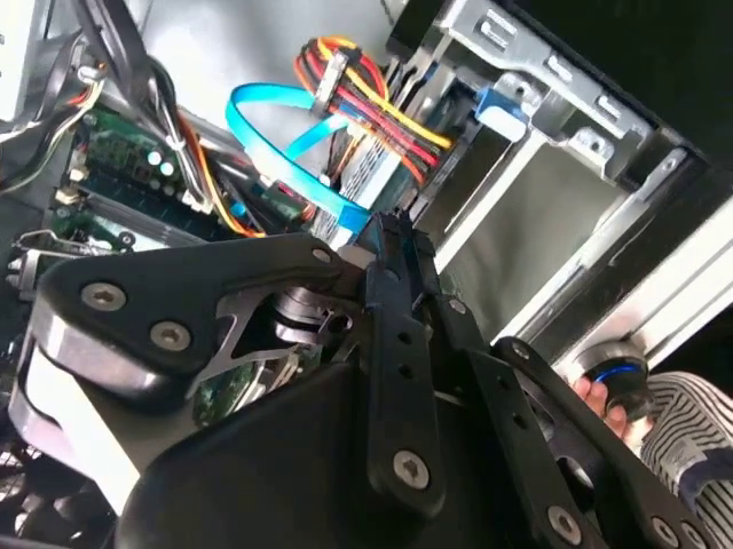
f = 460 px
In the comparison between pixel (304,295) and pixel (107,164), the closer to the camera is pixel (304,295).
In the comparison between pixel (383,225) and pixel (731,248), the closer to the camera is pixel (383,225).
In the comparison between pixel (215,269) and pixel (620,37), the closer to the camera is pixel (215,269).
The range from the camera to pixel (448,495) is 6.9cm.
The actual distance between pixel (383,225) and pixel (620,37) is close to 8.5cm.
